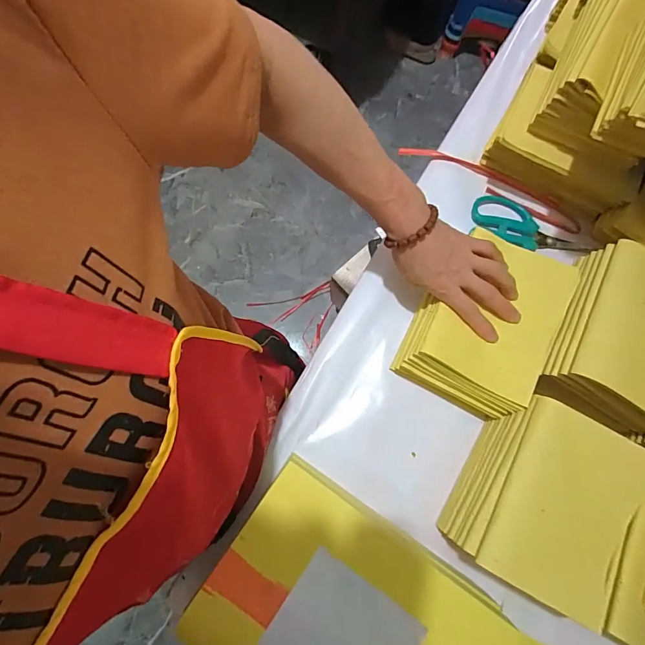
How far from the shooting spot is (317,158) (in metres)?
0.332

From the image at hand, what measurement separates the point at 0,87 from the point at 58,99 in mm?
19

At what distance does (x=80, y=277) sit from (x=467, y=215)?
0.499 meters

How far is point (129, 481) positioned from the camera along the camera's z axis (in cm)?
18.4

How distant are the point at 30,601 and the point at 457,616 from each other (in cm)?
35.7

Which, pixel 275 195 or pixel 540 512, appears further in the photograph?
pixel 275 195

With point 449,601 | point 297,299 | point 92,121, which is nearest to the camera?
point 92,121

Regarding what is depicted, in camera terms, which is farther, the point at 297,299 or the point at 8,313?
the point at 297,299

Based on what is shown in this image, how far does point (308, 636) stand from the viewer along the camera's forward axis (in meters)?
0.317

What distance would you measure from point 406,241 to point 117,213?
0.267 metres

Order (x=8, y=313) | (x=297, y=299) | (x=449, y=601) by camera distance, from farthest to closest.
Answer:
(x=297, y=299)
(x=449, y=601)
(x=8, y=313)

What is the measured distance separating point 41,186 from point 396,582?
1.192 ft

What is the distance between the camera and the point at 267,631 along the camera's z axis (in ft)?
1.033

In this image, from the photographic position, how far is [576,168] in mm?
451

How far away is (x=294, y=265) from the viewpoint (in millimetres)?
1426

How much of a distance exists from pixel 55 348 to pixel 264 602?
0.284m

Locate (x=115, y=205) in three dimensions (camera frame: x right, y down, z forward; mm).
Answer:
(-90, -51, 172)

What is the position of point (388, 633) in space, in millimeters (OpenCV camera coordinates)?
(53, 250, 317)

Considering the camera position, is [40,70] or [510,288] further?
[510,288]

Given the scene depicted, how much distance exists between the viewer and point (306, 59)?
0.294 m

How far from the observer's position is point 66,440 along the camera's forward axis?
0.157 m

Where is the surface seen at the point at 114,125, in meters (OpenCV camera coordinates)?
(-0.090, -0.086, 0.171)

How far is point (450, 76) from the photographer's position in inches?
64.40
